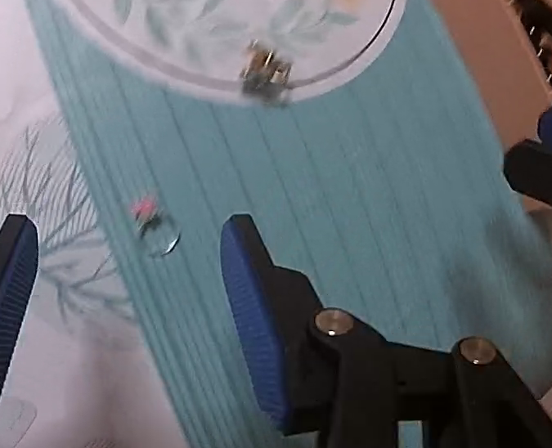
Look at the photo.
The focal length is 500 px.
In this image, the depth of the surface at <197, 334> is roughly 8.1 inches.
The vector from the surface at <159, 66> to the surface at <484, 82> has a length of 7.1 inches.
In the real scene, the surface at <243, 251> and the surface at <197, 334> are separated by 4.2 inches, point to point.
Comparing the surface at <159, 66> and the surface at <243, 251>, the smaller distance from the camera belongs to the surface at <243, 251>.
The Euclidean distance from the surface at <498, 229> to the surface at <433, 370> measures 8.3 inches.
Between the surface at <32, 111> and the surface at <433, 370>, the nearer to the camera turns out to be the surface at <433, 370>.
